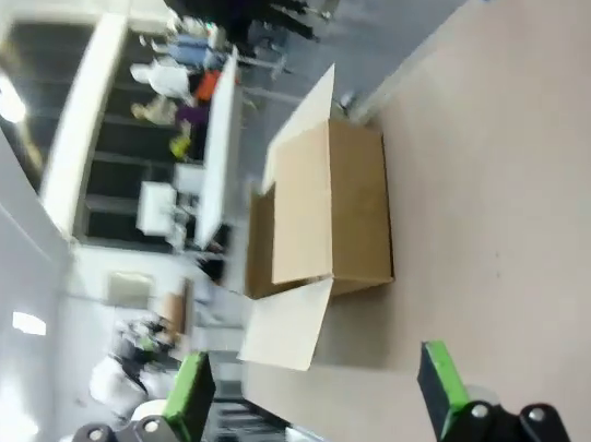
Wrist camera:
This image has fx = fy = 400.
pixel (x=297, y=347) observed depth ... 53.4 cm.
closest between pixel (x=119, y=195) and pixel (x=343, y=217) ... Pixel (x=343, y=217).
camera depth of pixel (x=538, y=378) ... 30.9 cm.
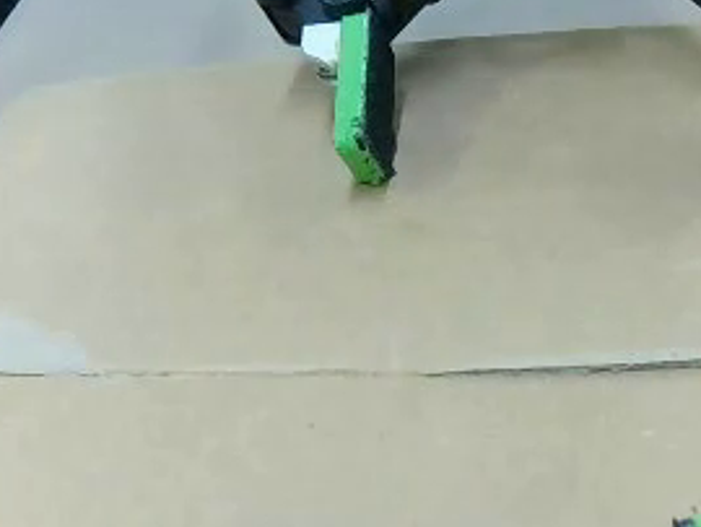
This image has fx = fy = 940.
pixel (x=177, y=115) observed depth ... 27.0 cm.
closest between pixel (x=689, y=208) and pixel (x=180, y=525) ... Pixel (x=180, y=525).
camera depth of pixel (x=403, y=53) ... 27.2 cm.
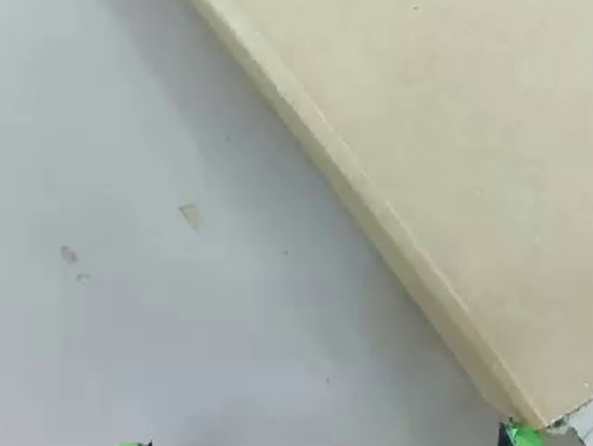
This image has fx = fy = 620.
pixel (x=275, y=356) observed depth ... 24.0 cm.
closest between pixel (x=296, y=181) and pixel (x=405, y=152) ... Pixel (x=405, y=152).
camera depth of pixel (x=416, y=393) ... 22.8 cm.
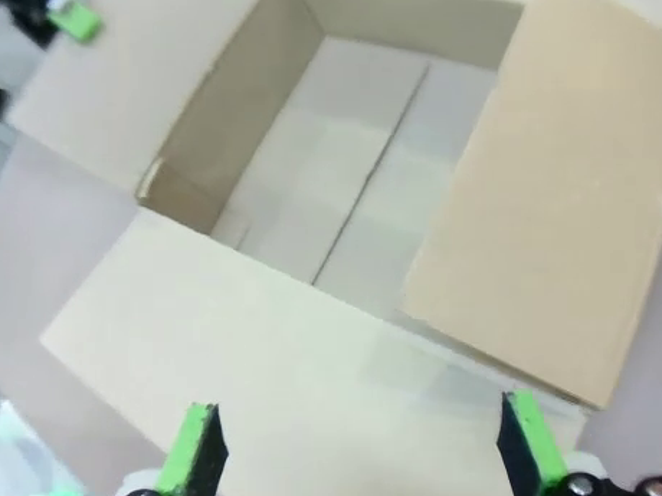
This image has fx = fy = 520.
pixel (x=612, y=424) observed depth ... 31.0 cm.
closest between pixel (x=569, y=167) and pixel (x=266, y=220) ... Pixel (x=569, y=167).
camera depth of pixel (x=65, y=229) ... 55.6 cm.
